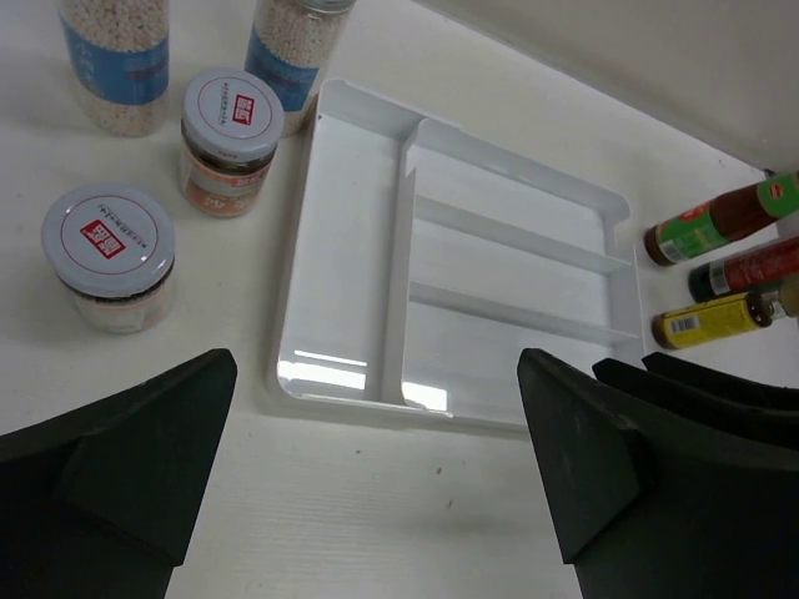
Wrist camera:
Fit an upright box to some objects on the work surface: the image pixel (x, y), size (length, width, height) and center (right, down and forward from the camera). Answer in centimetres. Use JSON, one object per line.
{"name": "glass jar", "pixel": [111, 246], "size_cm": [6.2, 5.9, 9.5], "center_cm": [-16.9, -1.7, 28.8]}
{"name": "glass jar", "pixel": [232, 121], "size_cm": [6.1, 5.7, 9.5], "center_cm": [-12.1, -10.1, 33.9]}

